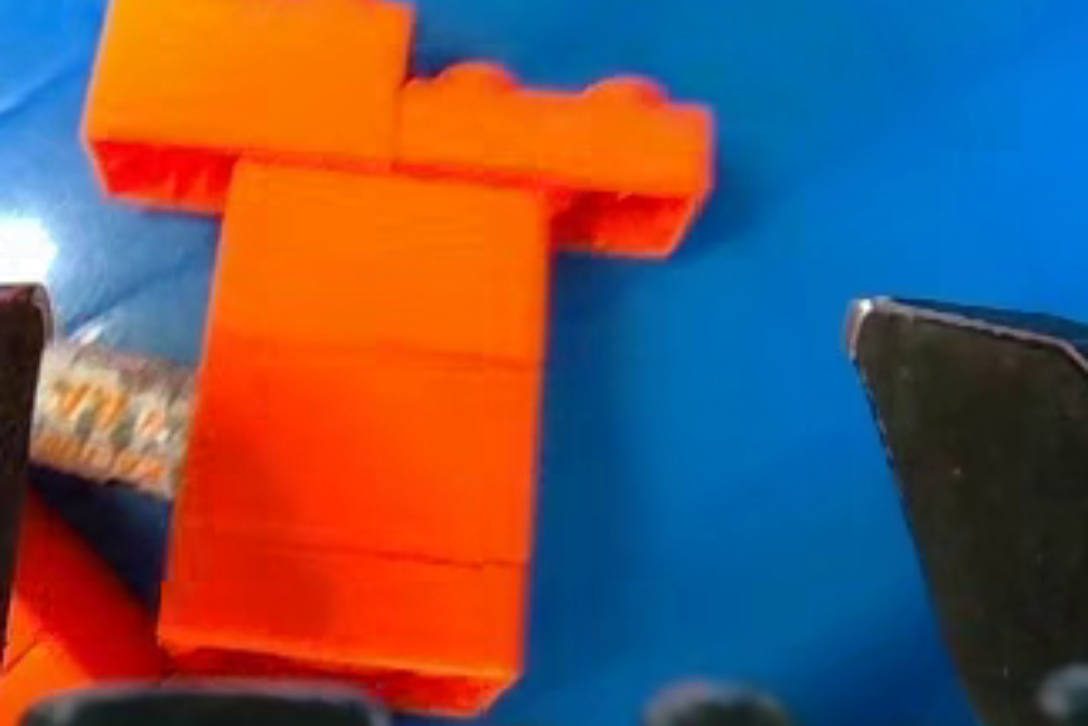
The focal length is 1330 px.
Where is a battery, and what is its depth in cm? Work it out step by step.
Location: (112, 408)
Edges: (96, 477), (125, 353)
Size in pixels = sqrt((125 - 96)**2 + (477 - 353)**2) = 127 px
Actual size ~ 1.2 cm
Depth = focal length * actual size / size in pixels = 1330 * 1.2 / 127 = 12.6 cm
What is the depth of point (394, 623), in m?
0.105
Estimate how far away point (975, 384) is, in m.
0.087
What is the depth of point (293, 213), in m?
0.114
